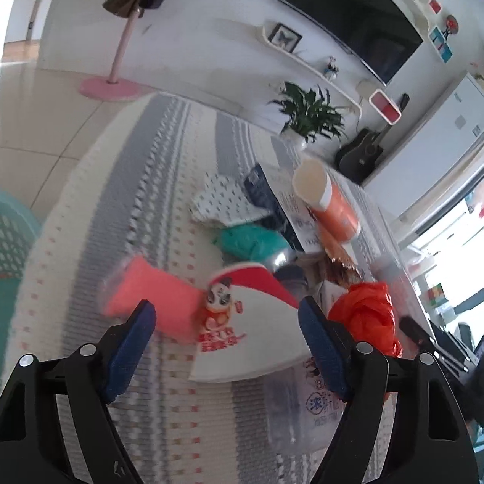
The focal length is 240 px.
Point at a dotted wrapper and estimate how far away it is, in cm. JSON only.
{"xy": [220, 199], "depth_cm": 24.1}
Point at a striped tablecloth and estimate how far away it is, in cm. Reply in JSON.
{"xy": [151, 172], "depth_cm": 23.5}
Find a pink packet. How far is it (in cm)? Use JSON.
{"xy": [148, 291], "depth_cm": 14.7}
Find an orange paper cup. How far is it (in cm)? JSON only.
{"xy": [327, 195], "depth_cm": 24.5}
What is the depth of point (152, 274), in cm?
15.4
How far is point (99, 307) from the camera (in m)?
0.139
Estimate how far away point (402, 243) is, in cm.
57.5
